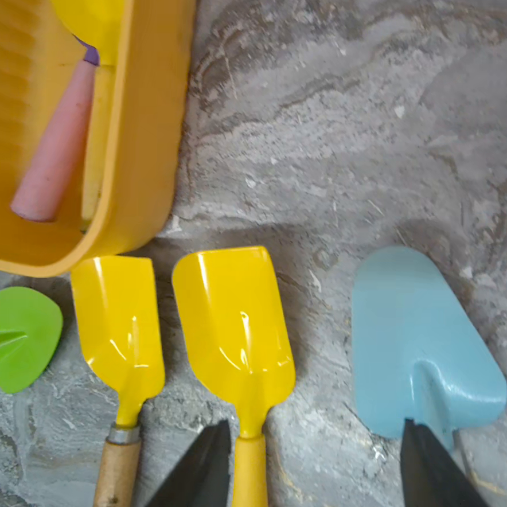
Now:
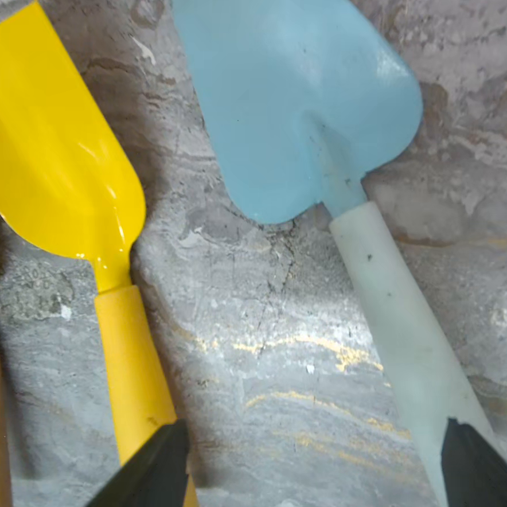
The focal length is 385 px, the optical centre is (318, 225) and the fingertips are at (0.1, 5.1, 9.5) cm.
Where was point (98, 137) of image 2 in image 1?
[276, 334]
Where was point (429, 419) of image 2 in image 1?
out of view
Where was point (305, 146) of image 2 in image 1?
[418, 394]
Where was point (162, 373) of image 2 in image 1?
out of view
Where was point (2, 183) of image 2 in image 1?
[196, 339]
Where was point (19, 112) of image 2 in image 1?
[223, 296]
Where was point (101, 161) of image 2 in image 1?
[272, 348]
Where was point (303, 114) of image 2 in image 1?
[418, 366]
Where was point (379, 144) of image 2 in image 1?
[471, 411]
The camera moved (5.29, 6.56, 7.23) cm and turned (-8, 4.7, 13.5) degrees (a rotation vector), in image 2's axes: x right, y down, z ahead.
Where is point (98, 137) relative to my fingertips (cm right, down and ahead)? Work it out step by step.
Match in image 1: (276, 334)
Lens distortion: small
With the camera's turn undone = (276, 334) rotated by (8, -4.7, -13.5) degrees = (266, 289)
Parallax in x = 266 - 98 = 168 px
Pixels from centre = 266 - 318 = -52 px
Depth = (focal length * move right - pixels from centre * move ahead) / parallax = (385 * 5.29 - (-52) * 7.23) / 168 = (2036.65 - (-375.96)) / 168 = 2412.61 / 168 = 14.4 cm
Right of the camera ~ -8.2 cm
Down from the camera ~ -3.0 cm
Offset = (right, down, depth) - fingertips = (-8.2, -3.0, 14.4) - (0.1, 5.1, 9.5) = (-8.3, -8.1, 4.9) cm
Between the fingers? no
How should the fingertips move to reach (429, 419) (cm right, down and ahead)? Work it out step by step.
Match in image 1: out of view, so can't triangulate
Estimated depth ~ 11.7 cm
Right of the camera ~ 3.4 cm
Down from the camera ~ 5.5 cm
Offset = (right, down, depth) - fingertips = (3.4, 5.5, 11.7) - (0.1, 5.1, 9.5) = (3.3, 0.4, 2.2) cm
Between the fingers? no
